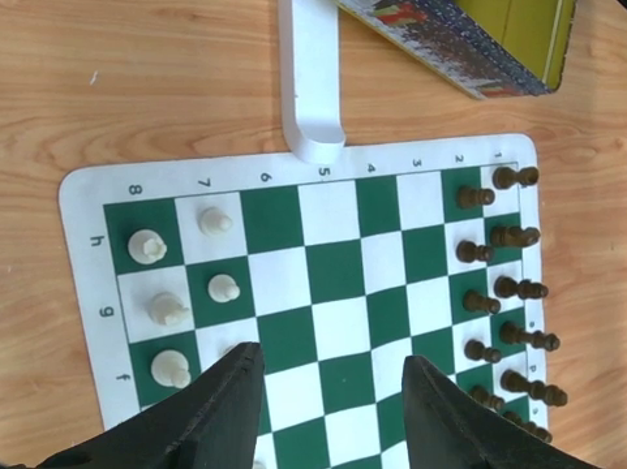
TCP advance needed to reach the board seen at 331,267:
16 cm
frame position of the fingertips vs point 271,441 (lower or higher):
higher
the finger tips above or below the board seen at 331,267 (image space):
below
